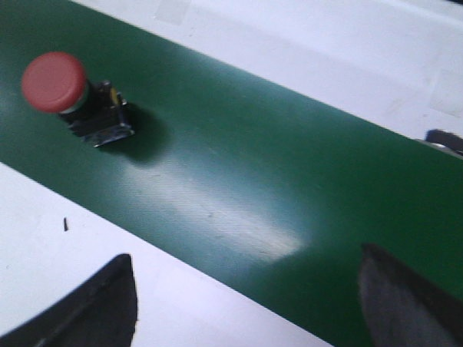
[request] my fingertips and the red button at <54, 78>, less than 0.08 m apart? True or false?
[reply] False.
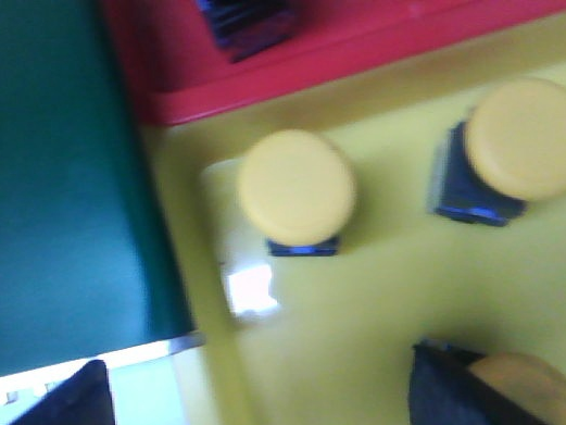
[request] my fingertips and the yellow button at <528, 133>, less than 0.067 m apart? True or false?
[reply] False.
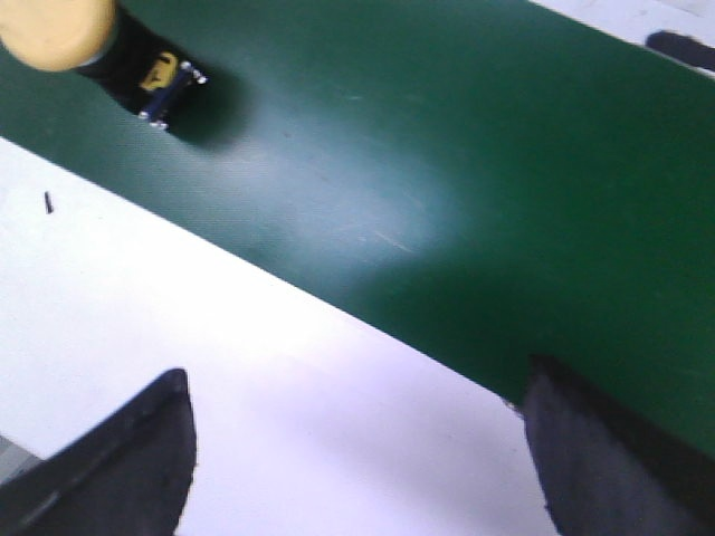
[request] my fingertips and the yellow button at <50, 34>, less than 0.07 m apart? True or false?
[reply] False.
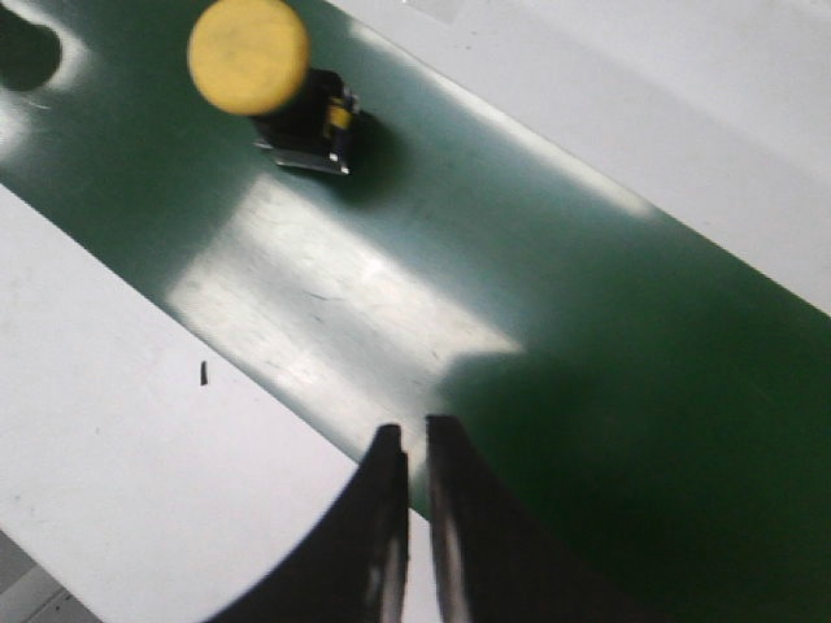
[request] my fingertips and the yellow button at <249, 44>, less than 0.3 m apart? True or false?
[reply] True.
